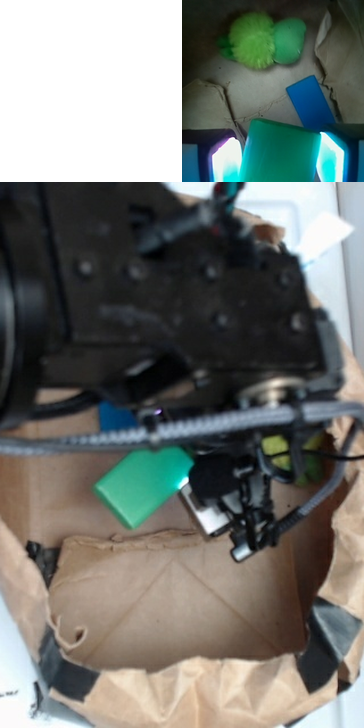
The distance between the lens and point (189, 80) is one hundred twenty-two millimetres.
The estimated depth of the fuzzy plush toy near (261, 39) from the camera is ninety-three millimetres.
The blue block near (310, 102) is at a depth of one hundred eighteen millimetres.
Between point (260, 30) and point (355, 89), the object deeper in the scene is point (355, 89).
The fuzzy plush toy near (261, 39) lies at a distance from the blue block near (310, 102) of about seventy-one millimetres.
Along the camera's viewing axis, point (186, 52) is one hundred thirteen millimetres out.
